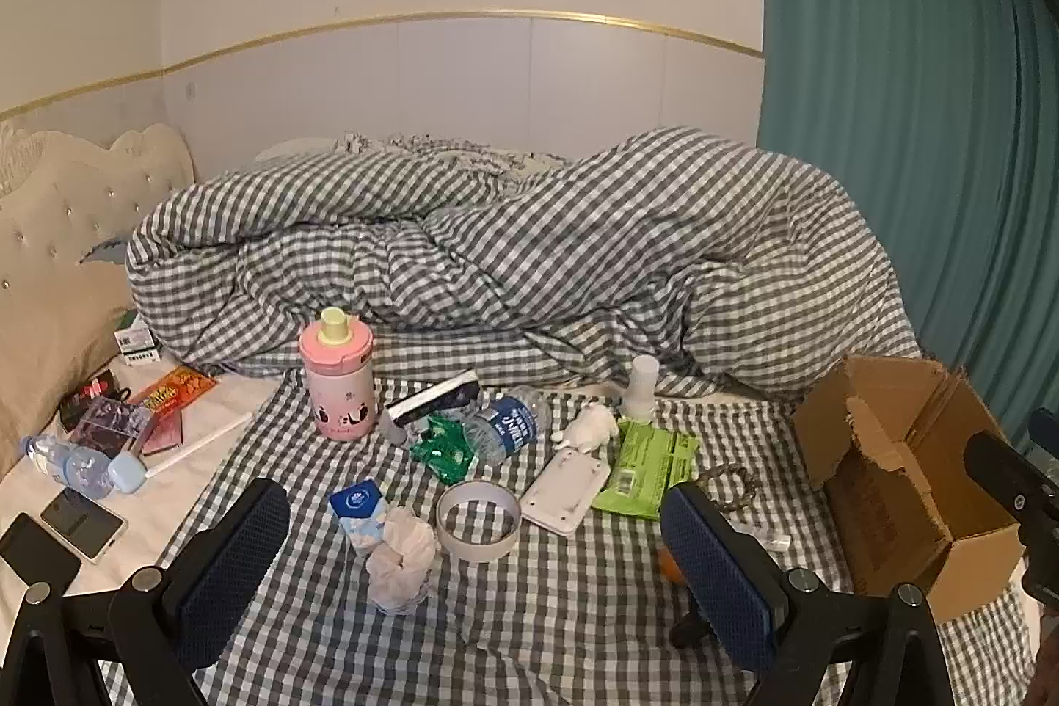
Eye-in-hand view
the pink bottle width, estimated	8 cm.
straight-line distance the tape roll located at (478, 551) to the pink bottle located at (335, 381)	24 cm.
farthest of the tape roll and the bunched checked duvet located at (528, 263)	The bunched checked duvet.
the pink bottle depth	48 cm.
